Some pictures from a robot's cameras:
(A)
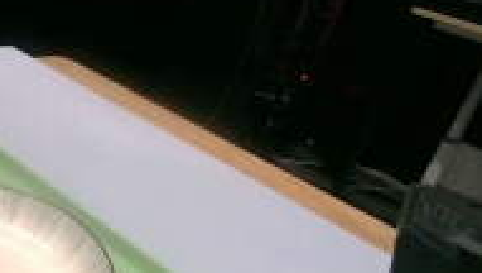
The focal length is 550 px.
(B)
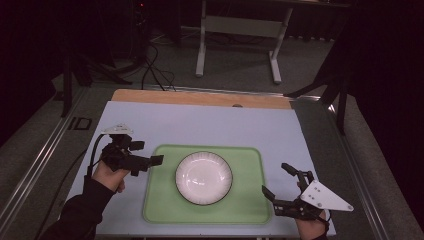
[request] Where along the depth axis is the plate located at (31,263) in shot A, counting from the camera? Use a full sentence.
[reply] The depth of the plate located at (31,263) in shot A is 1 foot.
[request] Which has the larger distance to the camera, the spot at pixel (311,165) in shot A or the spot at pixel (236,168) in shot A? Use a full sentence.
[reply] When the spot at pixel (311,165) in shot A and the spot at pixel (236,168) in shot A are compared by camera distance, the farther is the spot at pixel (311,165) in shot A.
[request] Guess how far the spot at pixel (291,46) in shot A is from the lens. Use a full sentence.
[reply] Relative to the camera, the spot at pixel (291,46) in shot A sits at a depth of 7 feet.
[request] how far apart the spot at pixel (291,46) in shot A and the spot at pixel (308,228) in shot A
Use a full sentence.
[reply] The distance separating the spot at pixel (291,46) in shot A and the spot at pixel (308,228) in shot A is roughly 5 feet.
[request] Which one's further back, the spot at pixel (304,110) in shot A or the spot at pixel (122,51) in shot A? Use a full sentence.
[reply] Checking the spot at pixel (304,110) in shot A against the spot at pixel (122,51) in shot A, the farther from the camera turns out to be the spot at pixel (304,110) in shot A.
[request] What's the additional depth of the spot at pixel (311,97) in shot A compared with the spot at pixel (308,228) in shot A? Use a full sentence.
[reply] The spot at pixel (311,97) in shot A is farther from the camera than the spot at pixel (308,228) in shot A by 5 feet.
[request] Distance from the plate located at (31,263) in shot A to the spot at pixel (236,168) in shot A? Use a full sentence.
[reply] The actual distance between the spot at pixel (236,168) in shot A and the plate located at (31,263) in shot A is close to 1 foot.
